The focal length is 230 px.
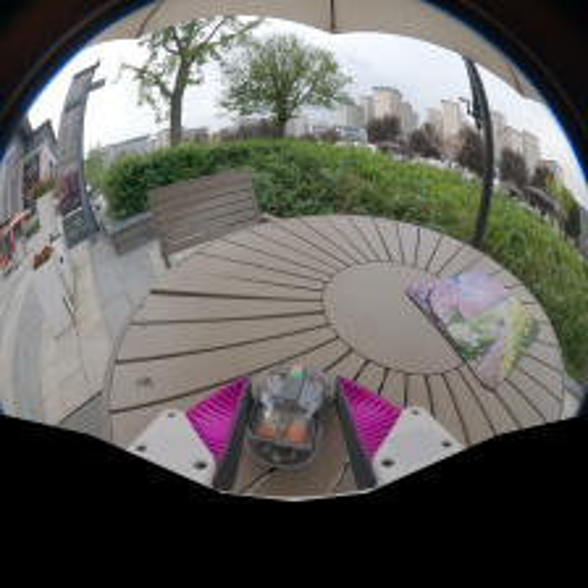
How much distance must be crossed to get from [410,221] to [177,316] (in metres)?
1.791

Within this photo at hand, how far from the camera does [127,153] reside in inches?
125.44

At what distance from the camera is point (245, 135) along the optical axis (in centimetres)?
496.4

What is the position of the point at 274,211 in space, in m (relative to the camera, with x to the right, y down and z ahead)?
(-0.221, -0.901, 2.415)

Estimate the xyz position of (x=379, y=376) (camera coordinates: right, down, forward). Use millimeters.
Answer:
(87, 85, 213)

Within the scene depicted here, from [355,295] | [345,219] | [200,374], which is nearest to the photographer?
[200,374]

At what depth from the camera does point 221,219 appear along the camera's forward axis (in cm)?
96.5

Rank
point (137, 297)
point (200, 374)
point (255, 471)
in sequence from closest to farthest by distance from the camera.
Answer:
point (255, 471)
point (200, 374)
point (137, 297)

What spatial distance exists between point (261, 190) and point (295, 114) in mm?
4742

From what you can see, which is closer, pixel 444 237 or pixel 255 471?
pixel 255 471

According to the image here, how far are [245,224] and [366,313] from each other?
878mm

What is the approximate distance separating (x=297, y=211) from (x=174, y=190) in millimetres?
1647

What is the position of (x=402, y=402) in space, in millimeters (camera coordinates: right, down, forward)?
(104, 106, 185)

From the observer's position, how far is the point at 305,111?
4.916m

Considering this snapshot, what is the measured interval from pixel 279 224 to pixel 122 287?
2035mm

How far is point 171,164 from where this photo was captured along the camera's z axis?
257.2 centimetres

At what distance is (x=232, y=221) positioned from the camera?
994 millimetres

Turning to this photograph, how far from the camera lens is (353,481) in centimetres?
12.7

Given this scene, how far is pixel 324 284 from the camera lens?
34.9 centimetres

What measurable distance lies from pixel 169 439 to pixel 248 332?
199 millimetres

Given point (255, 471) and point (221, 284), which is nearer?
point (255, 471)

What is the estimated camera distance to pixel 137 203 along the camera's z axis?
2484mm

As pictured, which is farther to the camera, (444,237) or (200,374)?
(444,237)
